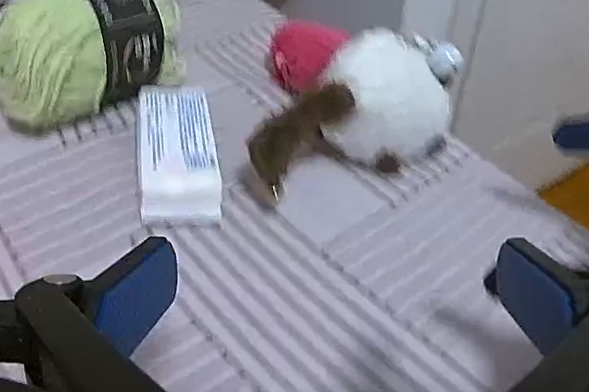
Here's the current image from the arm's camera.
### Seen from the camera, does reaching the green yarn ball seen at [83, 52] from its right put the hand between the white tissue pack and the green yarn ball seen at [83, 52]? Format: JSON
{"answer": "yes"}

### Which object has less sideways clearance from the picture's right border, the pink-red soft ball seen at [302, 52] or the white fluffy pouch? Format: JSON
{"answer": "the white fluffy pouch"}

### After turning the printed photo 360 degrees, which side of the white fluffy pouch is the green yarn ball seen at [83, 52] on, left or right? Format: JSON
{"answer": "left"}

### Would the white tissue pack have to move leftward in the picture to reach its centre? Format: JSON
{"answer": "no"}

